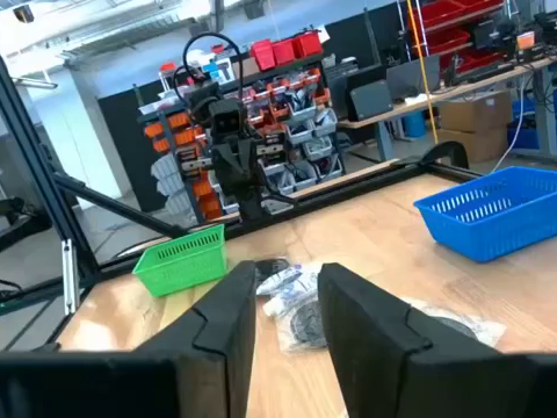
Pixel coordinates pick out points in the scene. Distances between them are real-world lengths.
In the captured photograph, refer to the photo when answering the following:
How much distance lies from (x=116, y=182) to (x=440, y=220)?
15.648ft

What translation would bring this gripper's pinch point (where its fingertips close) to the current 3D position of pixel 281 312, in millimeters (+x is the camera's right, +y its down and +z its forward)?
(1, 106, 342)

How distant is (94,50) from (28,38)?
26.54 inches

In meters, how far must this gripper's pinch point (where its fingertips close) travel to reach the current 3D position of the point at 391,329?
0.046

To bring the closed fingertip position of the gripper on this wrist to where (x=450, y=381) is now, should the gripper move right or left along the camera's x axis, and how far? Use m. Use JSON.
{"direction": "right", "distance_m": 0.020}

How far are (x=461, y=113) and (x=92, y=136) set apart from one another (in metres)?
4.058

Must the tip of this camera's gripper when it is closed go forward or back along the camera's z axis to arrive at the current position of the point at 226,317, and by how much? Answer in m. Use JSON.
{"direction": "back", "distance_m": 0.040}

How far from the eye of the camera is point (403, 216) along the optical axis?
0.625 m

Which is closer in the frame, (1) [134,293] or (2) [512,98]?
(1) [134,293]

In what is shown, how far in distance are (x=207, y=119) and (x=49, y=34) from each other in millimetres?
4380

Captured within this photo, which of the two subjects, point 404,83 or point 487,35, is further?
point 487,35

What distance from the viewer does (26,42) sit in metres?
3.853

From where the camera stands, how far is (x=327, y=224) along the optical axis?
689 mm

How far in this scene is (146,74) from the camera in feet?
14.555

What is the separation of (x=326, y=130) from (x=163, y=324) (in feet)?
6.561

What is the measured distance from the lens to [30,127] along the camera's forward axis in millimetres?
659

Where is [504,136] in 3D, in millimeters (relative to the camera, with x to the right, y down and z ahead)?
(1897, -612, 3310)

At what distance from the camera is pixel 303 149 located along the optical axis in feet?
7.988

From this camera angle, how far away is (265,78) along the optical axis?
2.316m

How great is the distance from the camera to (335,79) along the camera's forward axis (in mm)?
2330

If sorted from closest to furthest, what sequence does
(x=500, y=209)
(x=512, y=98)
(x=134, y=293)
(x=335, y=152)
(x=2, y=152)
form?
1. (x=500, y=209)
2. (x=134, y=293)
3. (x=335, y=152)
4. (x=512, y=98)
5. (x=2, y=152)

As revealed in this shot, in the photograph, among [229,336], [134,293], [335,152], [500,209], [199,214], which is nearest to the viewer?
[229,336]

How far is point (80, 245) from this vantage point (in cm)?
72.3

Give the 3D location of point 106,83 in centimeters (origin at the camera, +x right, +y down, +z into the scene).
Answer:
(-209.8, -153.1, 439.7)

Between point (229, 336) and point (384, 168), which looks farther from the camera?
point (384, 168)

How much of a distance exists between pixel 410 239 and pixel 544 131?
308.6 cm

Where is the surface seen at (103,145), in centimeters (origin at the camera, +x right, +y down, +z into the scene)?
(-219.3, -79.2, 453.5)
